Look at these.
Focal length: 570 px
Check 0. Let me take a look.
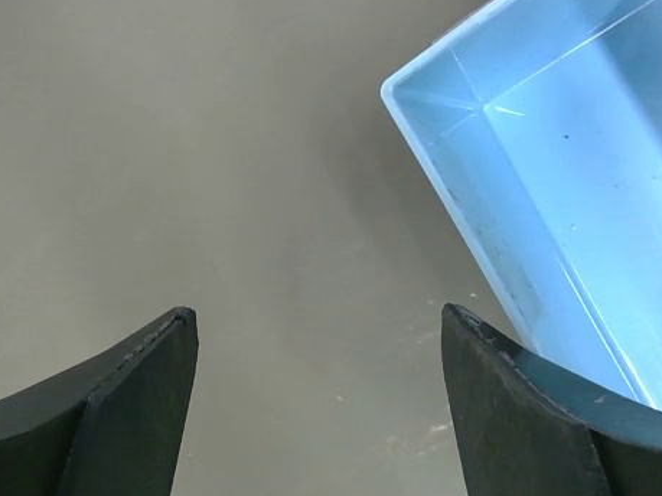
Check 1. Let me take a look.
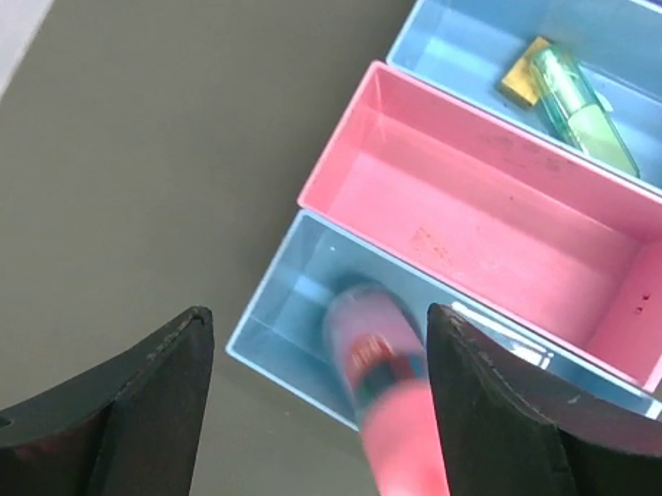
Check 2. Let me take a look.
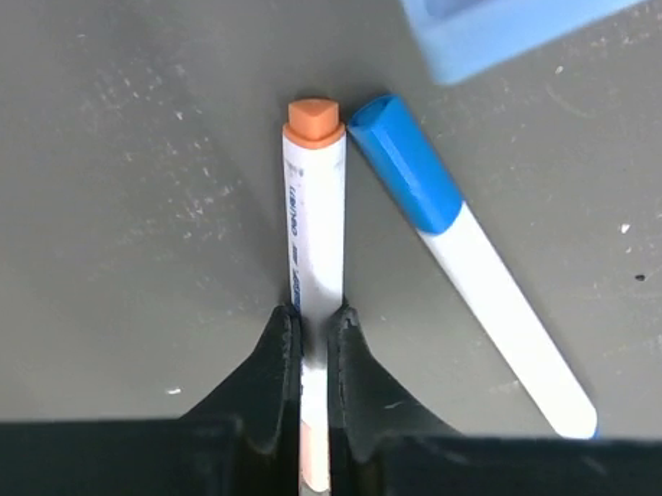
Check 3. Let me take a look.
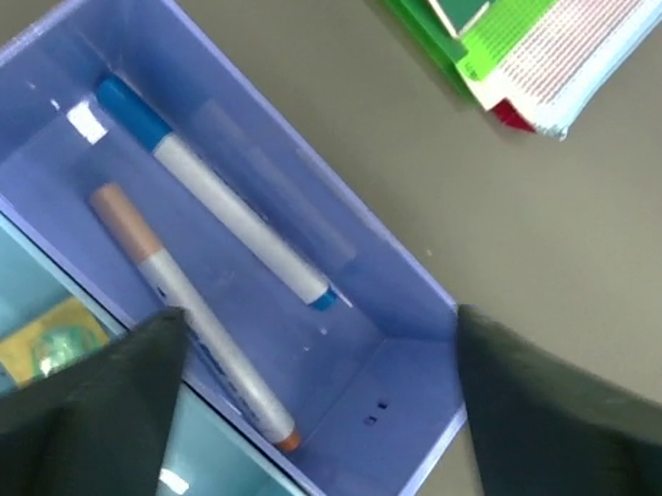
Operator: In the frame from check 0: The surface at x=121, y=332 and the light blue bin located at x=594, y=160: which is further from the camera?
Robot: The surface at x=121, y=332.
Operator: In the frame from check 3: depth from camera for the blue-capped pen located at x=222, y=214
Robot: About 224 mm.
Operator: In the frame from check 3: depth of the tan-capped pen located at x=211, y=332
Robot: About 216 mm.
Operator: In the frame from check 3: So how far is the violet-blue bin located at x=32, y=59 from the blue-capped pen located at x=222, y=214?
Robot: About 90 mm.
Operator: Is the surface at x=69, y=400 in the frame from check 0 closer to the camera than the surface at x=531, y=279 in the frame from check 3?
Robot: Yep.
